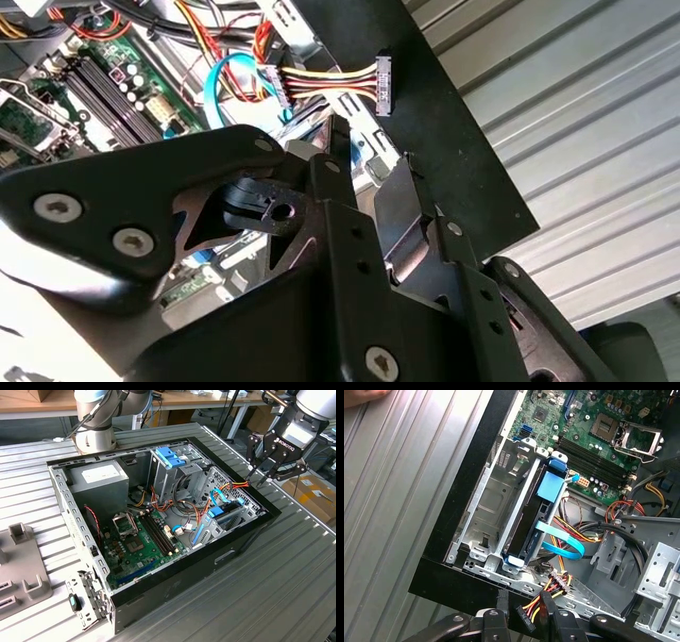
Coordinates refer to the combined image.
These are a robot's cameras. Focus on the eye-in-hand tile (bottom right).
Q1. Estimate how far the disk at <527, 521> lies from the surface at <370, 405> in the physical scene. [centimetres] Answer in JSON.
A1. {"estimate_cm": 32.8}

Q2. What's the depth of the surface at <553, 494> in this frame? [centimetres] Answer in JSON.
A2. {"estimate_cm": 21.0}

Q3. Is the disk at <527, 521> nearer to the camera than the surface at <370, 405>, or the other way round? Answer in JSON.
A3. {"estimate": "disk at <527, 521>"}

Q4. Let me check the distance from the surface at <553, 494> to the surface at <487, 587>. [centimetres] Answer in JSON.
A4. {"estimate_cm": 11.0}

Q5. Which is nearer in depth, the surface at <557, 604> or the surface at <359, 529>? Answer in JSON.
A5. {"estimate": "surface at <557, 604>"}

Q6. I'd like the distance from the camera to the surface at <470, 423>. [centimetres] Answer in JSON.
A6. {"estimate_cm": 35.3}

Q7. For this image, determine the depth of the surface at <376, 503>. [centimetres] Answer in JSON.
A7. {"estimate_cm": 34.2}

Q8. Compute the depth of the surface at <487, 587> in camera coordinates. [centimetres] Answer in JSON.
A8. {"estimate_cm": 19.1}

